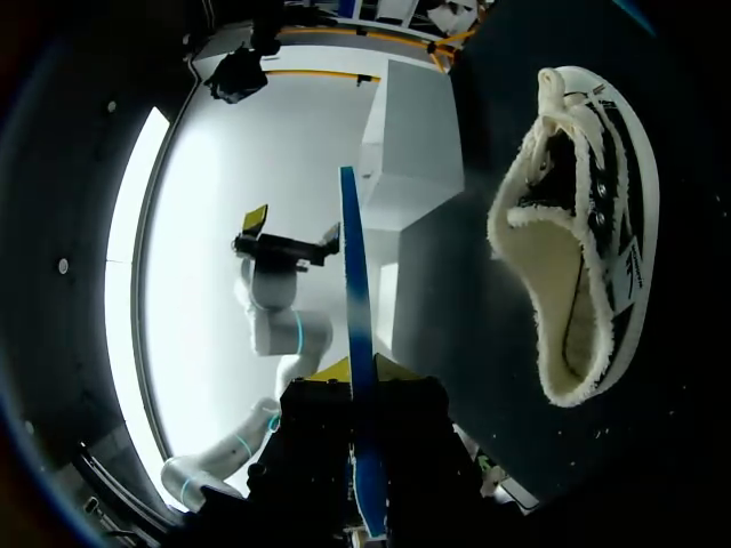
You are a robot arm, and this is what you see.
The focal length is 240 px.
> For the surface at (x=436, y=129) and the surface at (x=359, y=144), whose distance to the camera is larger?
surface at (x=359, y=144)
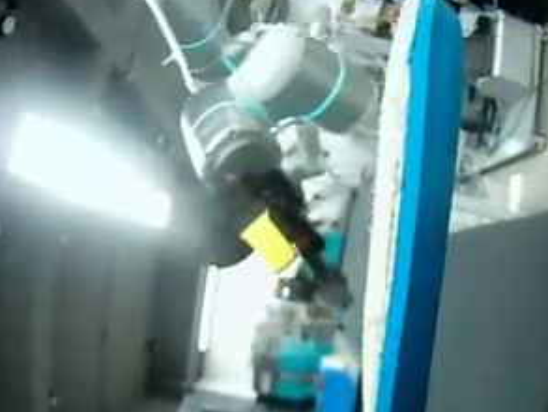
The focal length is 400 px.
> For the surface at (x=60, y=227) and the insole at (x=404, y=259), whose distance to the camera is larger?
surface at (x=60, y=227)
